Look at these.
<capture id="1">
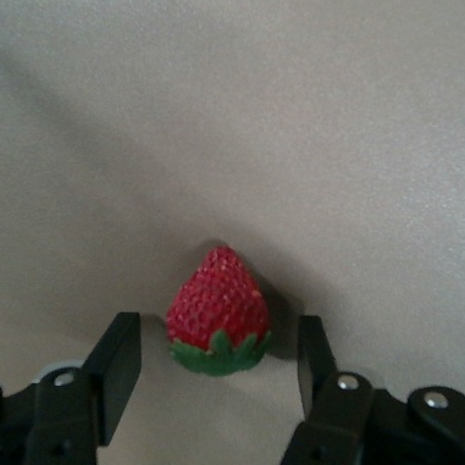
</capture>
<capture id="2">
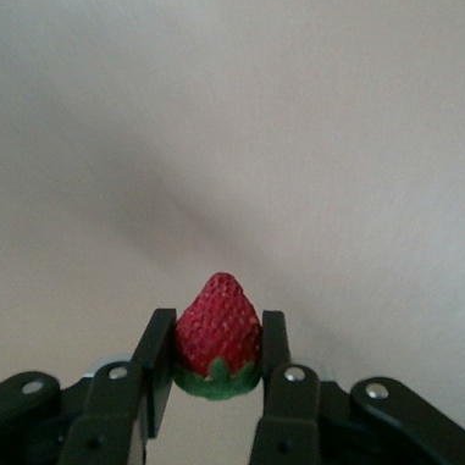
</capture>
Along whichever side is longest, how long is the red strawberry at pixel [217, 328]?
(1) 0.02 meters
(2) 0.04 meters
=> 2
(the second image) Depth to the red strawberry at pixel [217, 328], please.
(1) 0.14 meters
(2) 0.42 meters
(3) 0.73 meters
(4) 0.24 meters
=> 1
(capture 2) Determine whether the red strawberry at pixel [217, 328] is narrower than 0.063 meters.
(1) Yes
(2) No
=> 1
